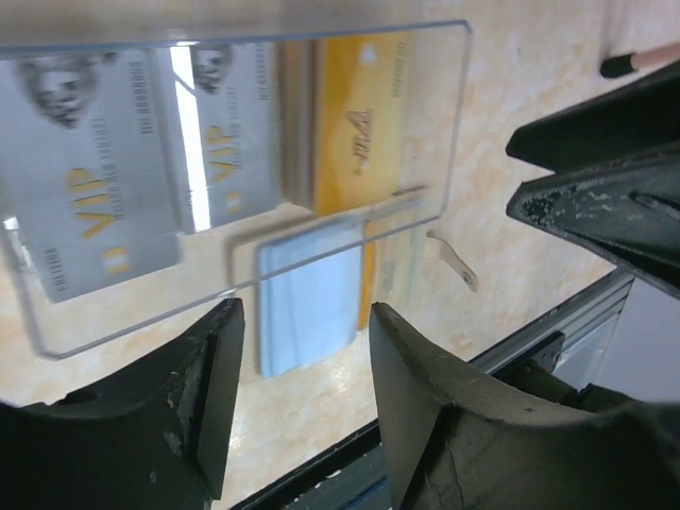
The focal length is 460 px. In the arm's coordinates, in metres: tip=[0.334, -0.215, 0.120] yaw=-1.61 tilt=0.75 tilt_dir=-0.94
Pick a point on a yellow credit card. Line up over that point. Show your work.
Yellow credit card: at (362, 61)
Where the gripper would land: (184, 226)
Gap right in the image ~ 0.079 m
Gap up in the image ~ 0.073 m
Image right, in the arm's axes = (cos(yaw), sin(yaw)) = (cos(-1.61), sin(-1.61)) = (-0.039, -0.999)
Image up, in the arm's axes = (-sin(yaw), cos(yaw)) = (0.999, -0.039)
Move = gap right * image right + gap up * image up = 0.079 * (-0.039, -0.999) + 0.073 * (0.999, -0.039) = (0.070, -0.082) m
Goal = tip + move = (0.334, -0.215) + (0.070, -0.082) = (0.404, -0.297) m
Length of the move = sqrt(0.070**2 + (-0.082)**2) = 0.108 m
Lined up to begin with (within 0.02 m)? 0.108 >= 0.02, so no
